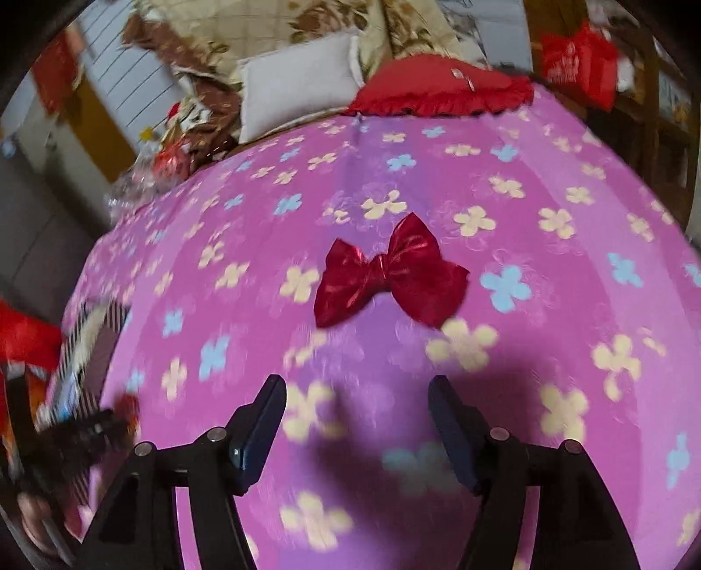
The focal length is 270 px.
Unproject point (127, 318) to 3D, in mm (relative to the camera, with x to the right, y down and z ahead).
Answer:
(-347, 12, 310)

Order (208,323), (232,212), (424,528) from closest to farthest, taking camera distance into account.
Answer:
(424,528)
(208,323)
(232,212)

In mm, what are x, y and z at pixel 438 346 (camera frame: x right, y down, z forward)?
(55, 23, 166)

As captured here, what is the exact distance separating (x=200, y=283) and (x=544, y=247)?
0.35 metres

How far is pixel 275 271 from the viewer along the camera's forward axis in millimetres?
248

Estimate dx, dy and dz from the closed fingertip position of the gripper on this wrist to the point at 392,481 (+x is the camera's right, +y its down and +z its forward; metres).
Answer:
(0.022, 0.059, 0.001)

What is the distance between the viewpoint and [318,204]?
28.8 centimetres

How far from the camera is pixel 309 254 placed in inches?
9.68

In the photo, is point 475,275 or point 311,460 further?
point 475,275

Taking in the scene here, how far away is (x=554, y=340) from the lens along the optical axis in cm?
14.1

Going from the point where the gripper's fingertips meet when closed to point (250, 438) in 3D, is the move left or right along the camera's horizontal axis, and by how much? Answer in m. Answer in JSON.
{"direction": "left", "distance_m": 0.032}

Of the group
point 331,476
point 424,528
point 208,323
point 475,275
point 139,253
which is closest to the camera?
point 424,528

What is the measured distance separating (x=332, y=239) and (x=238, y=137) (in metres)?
0.75

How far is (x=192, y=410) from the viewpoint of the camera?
19.2 centimetres

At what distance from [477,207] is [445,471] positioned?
0.22 m

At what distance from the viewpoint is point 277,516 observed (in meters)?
0.13

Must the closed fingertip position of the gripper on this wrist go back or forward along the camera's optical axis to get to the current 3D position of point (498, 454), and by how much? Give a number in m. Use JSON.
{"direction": "back", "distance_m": 0.067}

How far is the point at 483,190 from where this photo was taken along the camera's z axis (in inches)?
9.06

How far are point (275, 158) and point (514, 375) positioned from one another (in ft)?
1.60

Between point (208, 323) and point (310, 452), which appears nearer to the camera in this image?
point (310, 452)

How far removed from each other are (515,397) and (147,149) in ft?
4.15

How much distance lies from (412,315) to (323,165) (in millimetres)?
278

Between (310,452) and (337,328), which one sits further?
(337,328)

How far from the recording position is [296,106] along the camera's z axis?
1.949 feet

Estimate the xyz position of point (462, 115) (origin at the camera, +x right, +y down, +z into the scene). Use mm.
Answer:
(185, -330, 338)

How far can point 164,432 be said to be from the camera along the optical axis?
18.8 centimetres

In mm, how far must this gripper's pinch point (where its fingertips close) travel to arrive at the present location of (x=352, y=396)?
39
